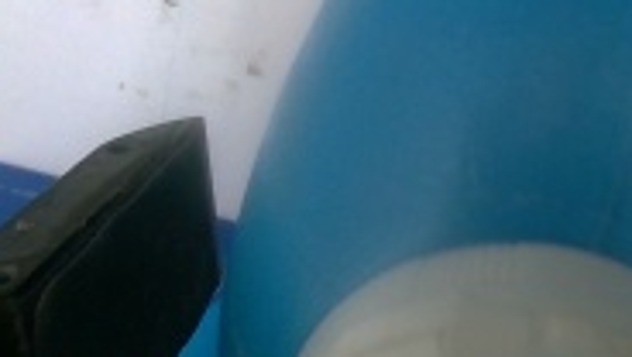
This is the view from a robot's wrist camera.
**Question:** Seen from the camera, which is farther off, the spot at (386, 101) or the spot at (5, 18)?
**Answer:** the spot at (5, 18)

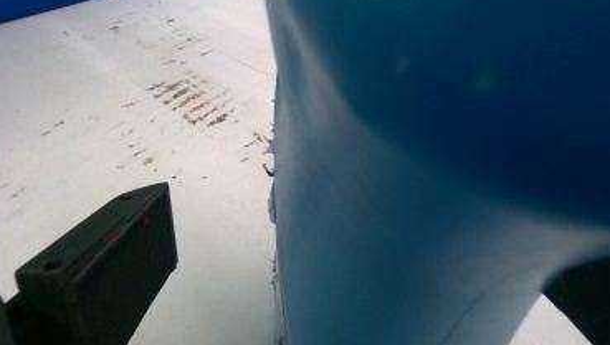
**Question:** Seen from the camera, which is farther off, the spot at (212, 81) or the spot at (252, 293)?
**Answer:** the spot at (212, 81)

